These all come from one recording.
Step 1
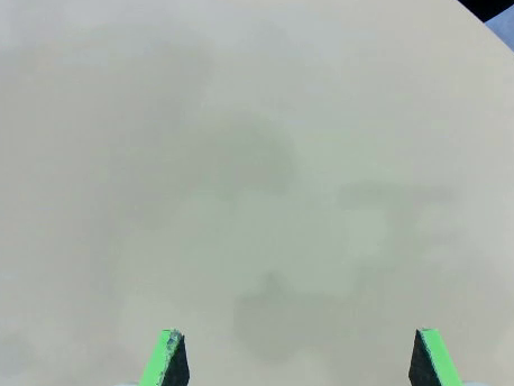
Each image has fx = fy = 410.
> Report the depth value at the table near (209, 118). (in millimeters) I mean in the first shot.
about 273 millimetres
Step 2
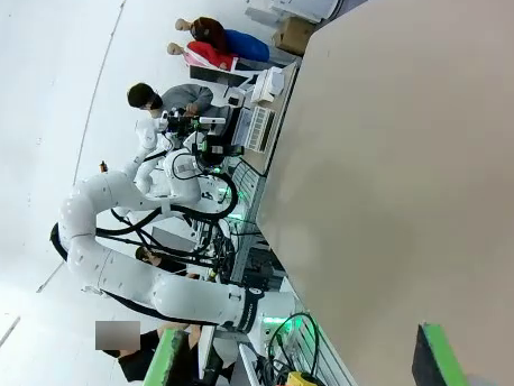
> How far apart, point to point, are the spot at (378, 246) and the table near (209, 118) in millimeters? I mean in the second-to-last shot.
about 145 millimetres
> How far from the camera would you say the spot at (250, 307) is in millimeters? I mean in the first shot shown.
about 251 millimetres
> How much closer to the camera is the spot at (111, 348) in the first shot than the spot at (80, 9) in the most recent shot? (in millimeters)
3767 millimetres
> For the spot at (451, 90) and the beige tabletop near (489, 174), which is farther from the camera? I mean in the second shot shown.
the spot at (451, 90)
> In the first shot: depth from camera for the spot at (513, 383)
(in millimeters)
about 256 millimetres
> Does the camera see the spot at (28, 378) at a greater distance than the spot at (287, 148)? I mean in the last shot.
yep
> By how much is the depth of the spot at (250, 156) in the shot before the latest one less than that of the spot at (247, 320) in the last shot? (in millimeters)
793 millimetres
